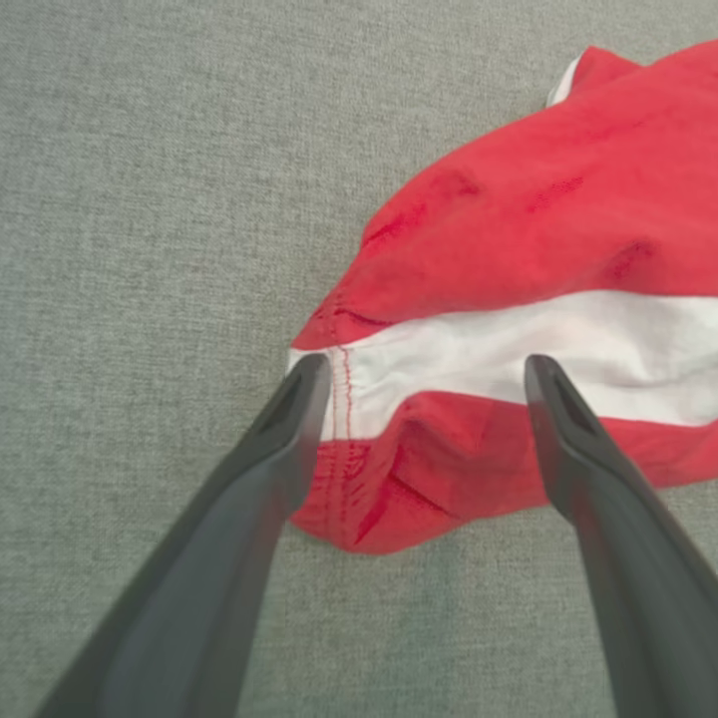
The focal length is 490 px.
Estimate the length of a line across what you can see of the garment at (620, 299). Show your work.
Actual span ≈ 13.8 cm
Edge pixels: (569, 71), (663, 486)
Span in the image = √((663 - 569)² + (486 - 71)²) = 426 px
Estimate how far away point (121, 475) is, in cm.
11.9
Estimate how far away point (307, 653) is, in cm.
12.4
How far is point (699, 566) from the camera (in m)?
0.062
